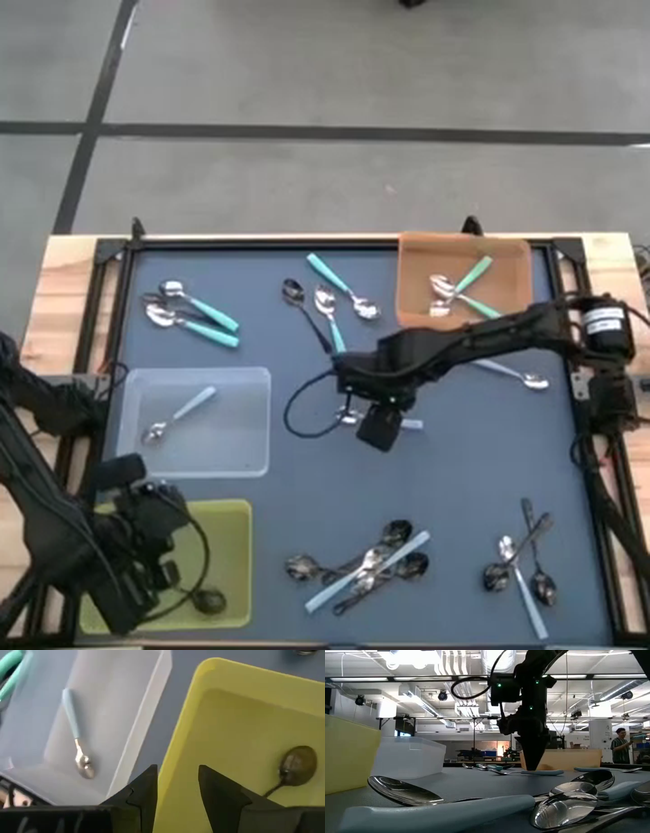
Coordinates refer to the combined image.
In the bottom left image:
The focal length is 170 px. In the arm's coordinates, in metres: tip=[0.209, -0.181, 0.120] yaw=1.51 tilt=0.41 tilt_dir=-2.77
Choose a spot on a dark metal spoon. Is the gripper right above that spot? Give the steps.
Dark metal spoon: pixel (296, 765)
Going straight down, the gripper lands at: (187, 758)
Offset right in the image ≈ 0.133 m
Offset up in the image ≈ -0.007 m
Image right, in the arm's axes = (cos(yaw), sin(yaw)) = (cos(1.51), sin(1.51)) = (0.061, 0.998)
Image up, in the arm's axes = (-sin(yaw), cos(yaw)) = (-0.998, 0.061)
Move = offset right · image right + offset up · image up = 0.133 · (0.061, 0.998) + (-0.007) · (-0.998, 0.061) = (0.015, 0.132) m
New position = tip + move = (0.209, -0.181) + (0.015, 0.132) = (0.224, -0.049) m
Distance to move = √(0.015² + 0.132²) = 0.133 m
Lined up (within 0.02 m)? 0.133 ≥ 0.02, so no
